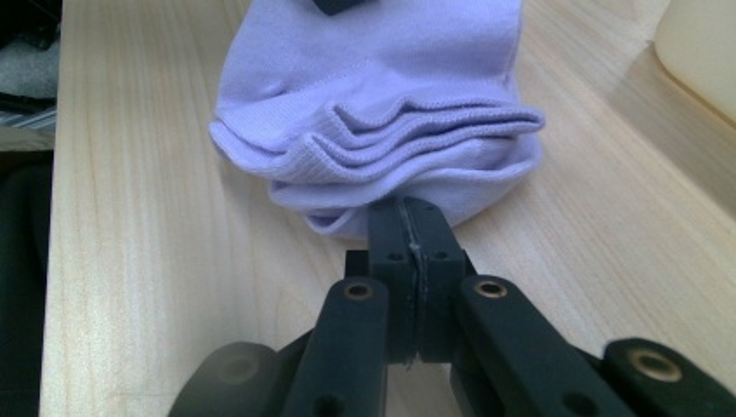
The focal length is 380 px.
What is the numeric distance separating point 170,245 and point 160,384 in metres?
0.042

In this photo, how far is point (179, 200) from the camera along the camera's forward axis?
0.429 ft

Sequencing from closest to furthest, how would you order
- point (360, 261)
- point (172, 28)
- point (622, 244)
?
point (360, 261), point (622, 244), point (172, 28)

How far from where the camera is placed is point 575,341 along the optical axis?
0.323 feet

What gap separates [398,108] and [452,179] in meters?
0.021

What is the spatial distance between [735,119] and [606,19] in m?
0.063

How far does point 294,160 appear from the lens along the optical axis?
83mm

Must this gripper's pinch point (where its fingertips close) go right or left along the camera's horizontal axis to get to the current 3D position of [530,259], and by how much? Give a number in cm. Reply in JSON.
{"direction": "right", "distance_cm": 3.9}

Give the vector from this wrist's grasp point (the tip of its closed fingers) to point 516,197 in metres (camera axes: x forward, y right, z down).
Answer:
(0.008, 0.039, -0.010)

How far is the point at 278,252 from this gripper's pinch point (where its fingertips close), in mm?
38

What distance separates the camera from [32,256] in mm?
176

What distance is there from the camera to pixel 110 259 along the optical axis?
12.2 centimetres

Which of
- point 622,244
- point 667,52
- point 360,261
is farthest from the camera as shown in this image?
point 667,52

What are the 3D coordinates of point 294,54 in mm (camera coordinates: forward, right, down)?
(113, -22, -46)

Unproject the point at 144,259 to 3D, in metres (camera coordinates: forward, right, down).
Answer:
(0.121, -0.072, 0.017)

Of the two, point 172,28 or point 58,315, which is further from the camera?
point 172,28

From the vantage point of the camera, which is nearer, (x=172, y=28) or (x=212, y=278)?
(x=212, y=278)

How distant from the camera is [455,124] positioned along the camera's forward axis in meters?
0.089

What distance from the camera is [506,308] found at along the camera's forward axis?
0.203 ft

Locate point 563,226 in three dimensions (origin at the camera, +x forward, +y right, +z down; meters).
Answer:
(0.114, 0.059, 0.006)

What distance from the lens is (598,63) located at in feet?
0.474

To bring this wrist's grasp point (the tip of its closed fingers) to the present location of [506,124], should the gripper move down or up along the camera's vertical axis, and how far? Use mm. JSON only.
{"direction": "up", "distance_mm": 27}

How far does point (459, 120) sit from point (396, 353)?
0.053 m

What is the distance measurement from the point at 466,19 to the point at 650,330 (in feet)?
0.311

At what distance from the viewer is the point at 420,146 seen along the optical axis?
8.7 centimetres

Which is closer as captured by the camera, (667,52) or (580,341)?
(580,341)
